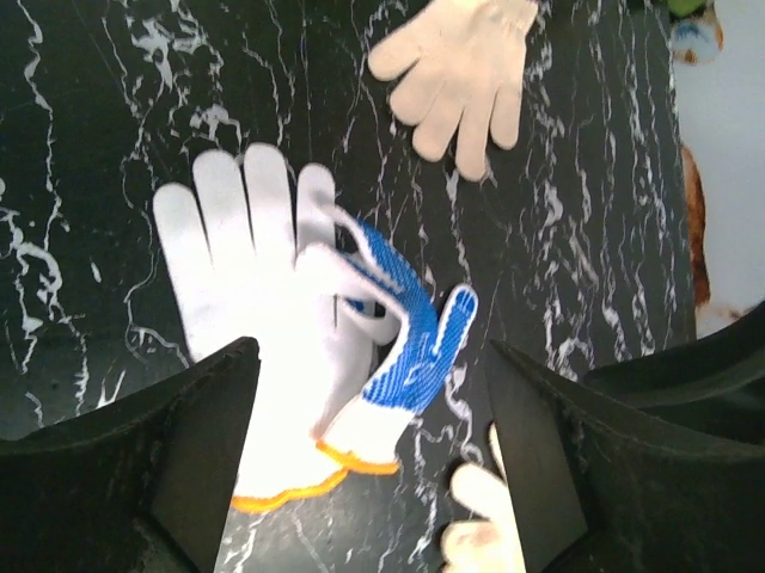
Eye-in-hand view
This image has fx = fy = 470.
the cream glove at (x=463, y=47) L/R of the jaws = right
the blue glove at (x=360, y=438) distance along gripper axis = 43 mm
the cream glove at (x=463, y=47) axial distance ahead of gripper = 327 mm
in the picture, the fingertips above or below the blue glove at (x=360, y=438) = above
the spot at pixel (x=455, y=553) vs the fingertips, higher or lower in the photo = lower
